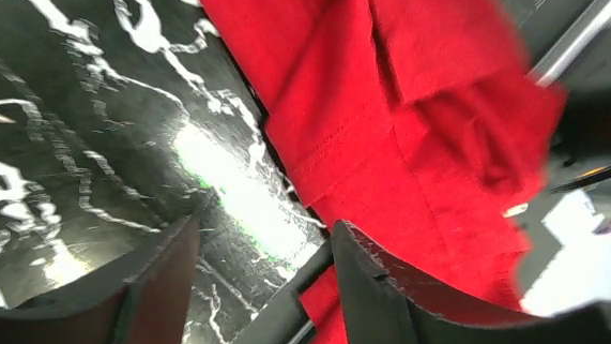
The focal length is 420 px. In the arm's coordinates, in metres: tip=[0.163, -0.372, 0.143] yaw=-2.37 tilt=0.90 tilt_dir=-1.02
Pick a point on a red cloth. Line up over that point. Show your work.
Red cloth: at (410, 126)
Going straight down, the gripper lands at: (214, 210)
Offset right in the image ≈ 0.131 m
Offset up in the image ≈ 0.058 m
Image right, in the arm's axes = (cos(yaw), sin(yaw)) = (cos(-2.37), sin(-2.37)) = (-0.717, -0.697)
Image up, in the arm's axes = (-sin(yaw), cos(yaw)) = (0.697, -0.717)
Move = offset right × image right + offset up × image up = 0.131 × (-0.717, -0.697) + 0.058 × (0.697, -0.717) = (-0.054, -0.133) m
New position = tip + move = (0.163, -0.372) + (-0.054, -0.133) = (0.109, -0.505) m
Distance to move = √((-0.054)² + (-0.133)²) = 0.144 m
Already lined up (within 0.02 m)? 0.144 ≥ 0.02, so no
